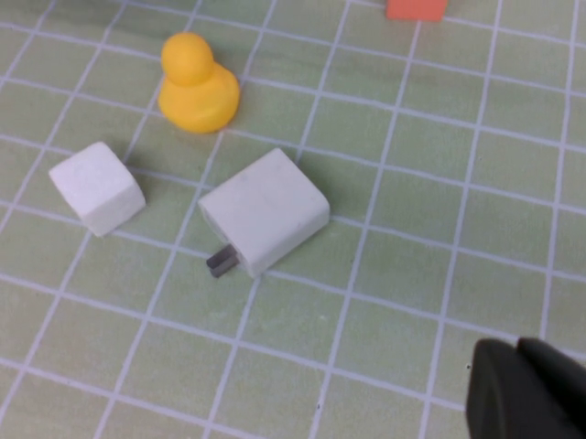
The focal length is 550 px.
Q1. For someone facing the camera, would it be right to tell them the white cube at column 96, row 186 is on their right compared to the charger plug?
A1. yes

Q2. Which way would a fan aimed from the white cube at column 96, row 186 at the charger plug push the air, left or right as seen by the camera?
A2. right

